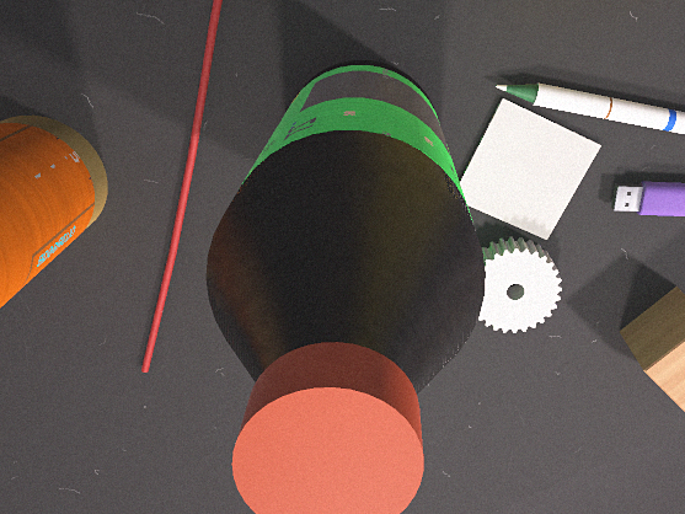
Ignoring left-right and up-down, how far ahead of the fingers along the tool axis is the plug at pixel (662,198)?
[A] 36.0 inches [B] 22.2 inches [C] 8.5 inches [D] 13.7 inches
C
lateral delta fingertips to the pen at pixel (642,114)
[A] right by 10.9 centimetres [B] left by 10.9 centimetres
A
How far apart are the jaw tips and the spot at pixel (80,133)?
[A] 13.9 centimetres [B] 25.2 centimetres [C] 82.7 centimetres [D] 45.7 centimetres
B
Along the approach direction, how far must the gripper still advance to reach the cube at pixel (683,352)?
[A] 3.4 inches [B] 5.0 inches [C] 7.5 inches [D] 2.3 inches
C
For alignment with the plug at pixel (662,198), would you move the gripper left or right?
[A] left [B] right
B
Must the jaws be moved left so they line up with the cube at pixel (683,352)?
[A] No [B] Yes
A
